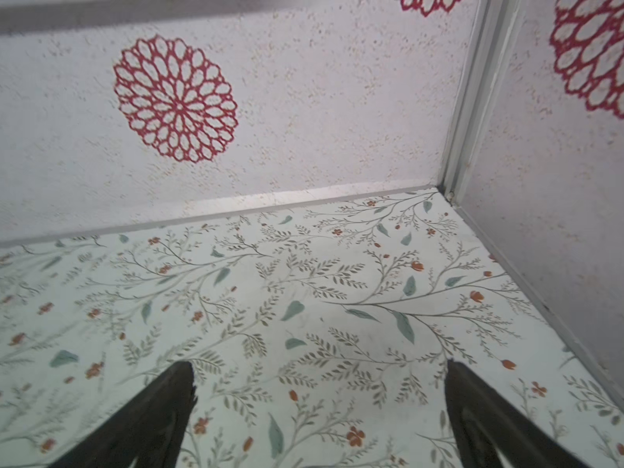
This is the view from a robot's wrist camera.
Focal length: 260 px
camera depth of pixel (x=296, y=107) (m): 0.415
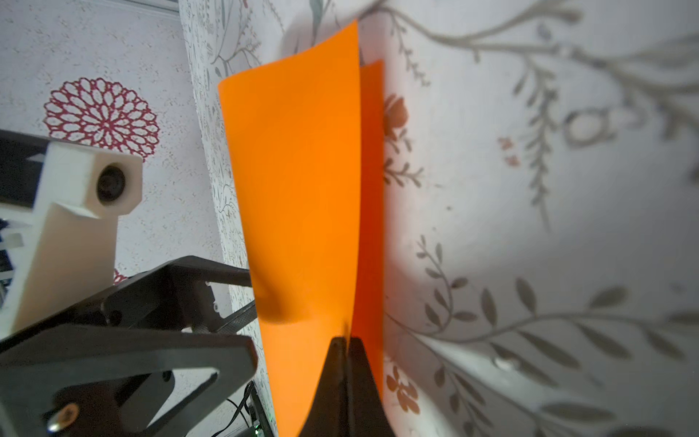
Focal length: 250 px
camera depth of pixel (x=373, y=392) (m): 0.067
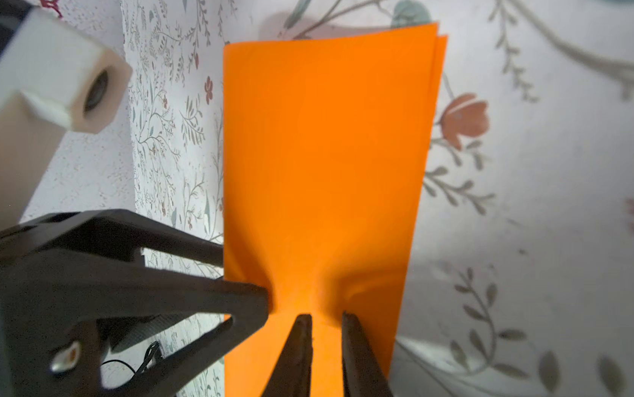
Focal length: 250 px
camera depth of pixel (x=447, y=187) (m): 0.066
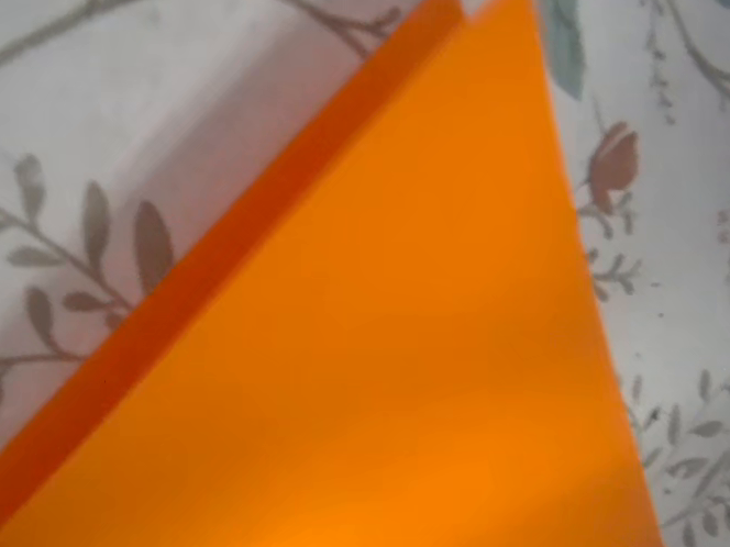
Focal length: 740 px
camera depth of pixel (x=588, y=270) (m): 0.133
